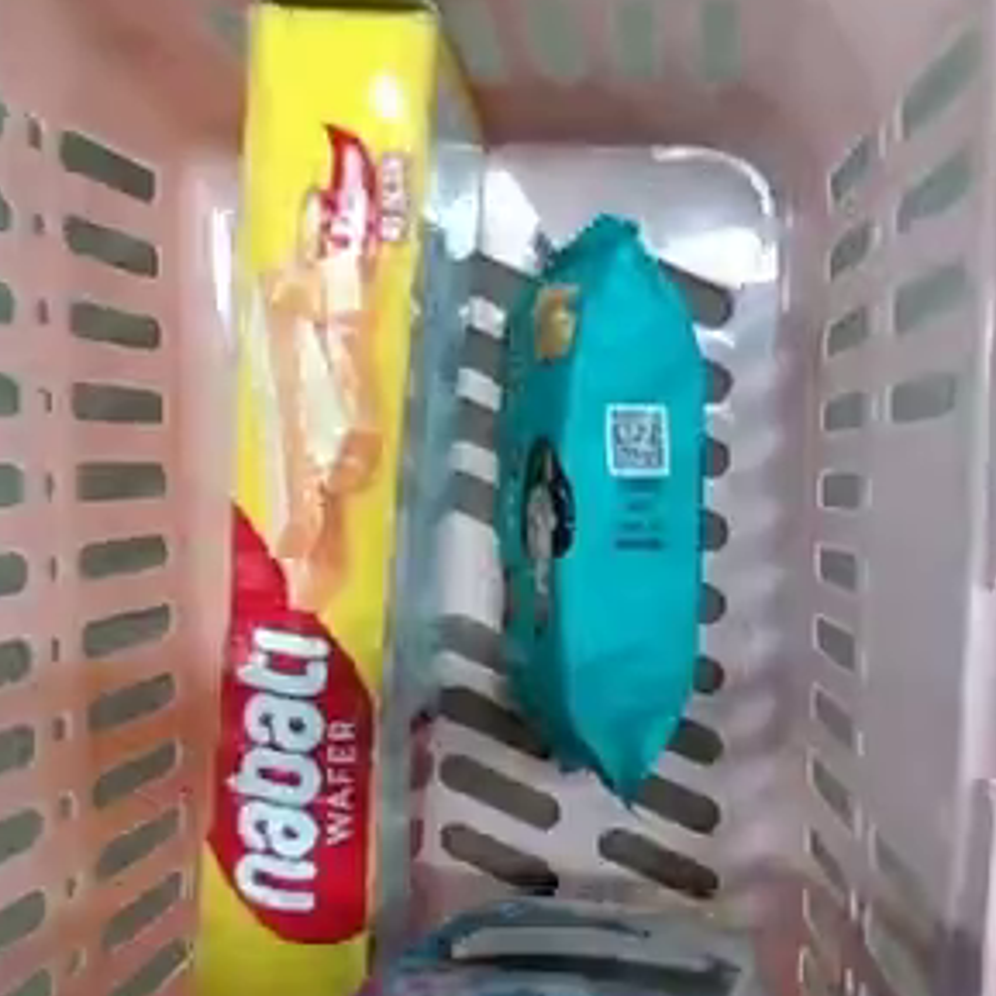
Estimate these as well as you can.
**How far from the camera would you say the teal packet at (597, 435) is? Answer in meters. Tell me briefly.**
The distance between the lens and the teal packet at (597, 435) is 0.283 m.

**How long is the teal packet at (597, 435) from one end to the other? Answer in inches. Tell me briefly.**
Physically, the teal packet at (597, 435) is about 4.6 in in length.

